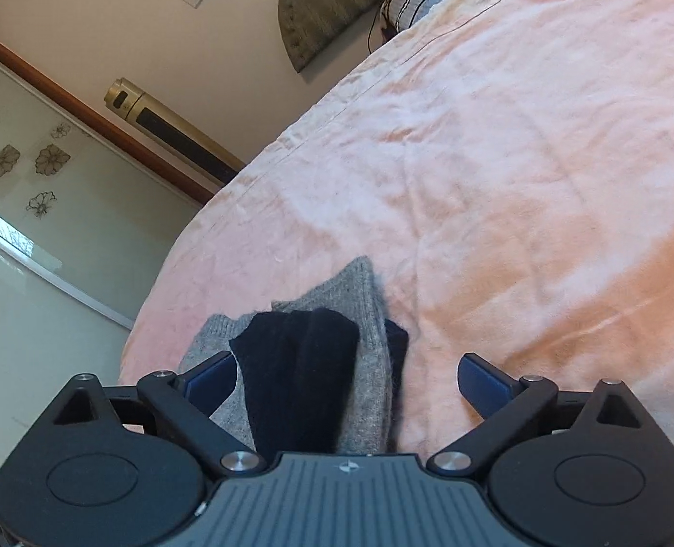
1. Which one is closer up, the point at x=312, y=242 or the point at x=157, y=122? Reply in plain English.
The point at x=312, y=242 is closest.
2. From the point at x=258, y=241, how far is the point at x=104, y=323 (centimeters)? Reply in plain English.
I get 87.5 centimeters.
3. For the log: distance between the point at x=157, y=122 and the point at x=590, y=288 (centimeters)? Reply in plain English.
Estimated: 136.0 centimeters.
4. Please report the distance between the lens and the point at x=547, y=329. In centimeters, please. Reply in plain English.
11.8 centimeters, roughly.
